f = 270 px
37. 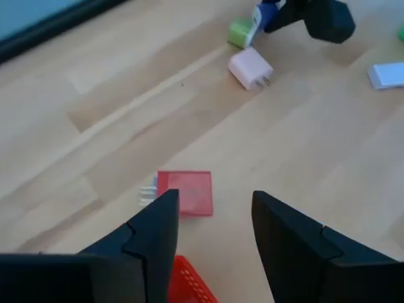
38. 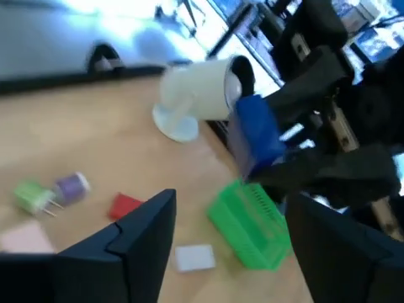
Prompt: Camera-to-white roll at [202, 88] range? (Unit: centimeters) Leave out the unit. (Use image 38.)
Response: 44.3

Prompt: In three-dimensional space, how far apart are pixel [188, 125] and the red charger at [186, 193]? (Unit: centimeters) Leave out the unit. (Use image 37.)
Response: 11.3

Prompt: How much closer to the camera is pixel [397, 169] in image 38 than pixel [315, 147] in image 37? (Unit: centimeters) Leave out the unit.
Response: 22.0

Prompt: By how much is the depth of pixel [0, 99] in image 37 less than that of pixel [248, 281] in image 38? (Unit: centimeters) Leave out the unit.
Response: 12.3

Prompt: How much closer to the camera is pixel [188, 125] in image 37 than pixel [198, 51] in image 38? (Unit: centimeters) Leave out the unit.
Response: 233.6

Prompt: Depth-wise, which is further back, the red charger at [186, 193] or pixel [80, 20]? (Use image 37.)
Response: pixel [80, 20]

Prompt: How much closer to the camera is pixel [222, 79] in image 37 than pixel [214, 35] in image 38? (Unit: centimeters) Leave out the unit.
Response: 265.6

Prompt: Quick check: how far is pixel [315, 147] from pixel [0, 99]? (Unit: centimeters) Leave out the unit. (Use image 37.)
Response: 41.4

